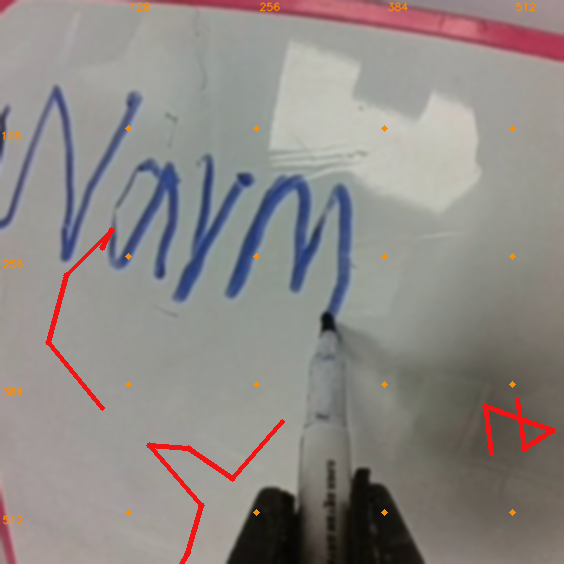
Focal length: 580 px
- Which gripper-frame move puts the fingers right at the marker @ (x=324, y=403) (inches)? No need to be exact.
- left by 0 inches / up by 0 inches / forward by 1 inch
